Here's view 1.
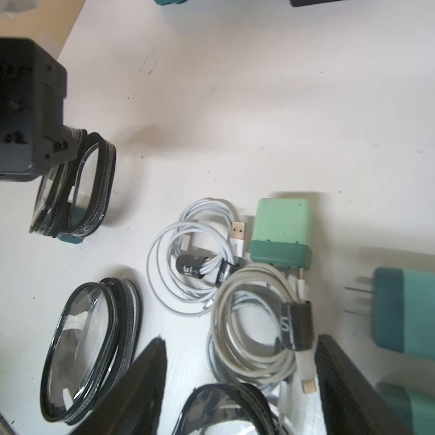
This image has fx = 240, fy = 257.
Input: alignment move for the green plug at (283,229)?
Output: 32 mm to the right; 2 mm up
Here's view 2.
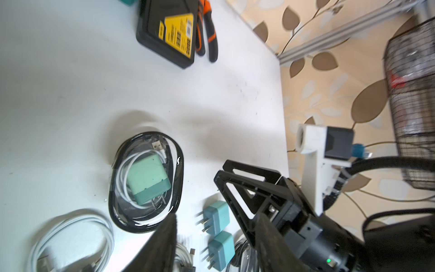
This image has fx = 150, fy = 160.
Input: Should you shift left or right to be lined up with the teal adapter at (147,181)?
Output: left
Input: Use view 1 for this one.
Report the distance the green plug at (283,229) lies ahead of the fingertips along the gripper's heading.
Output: roughly 86 mm
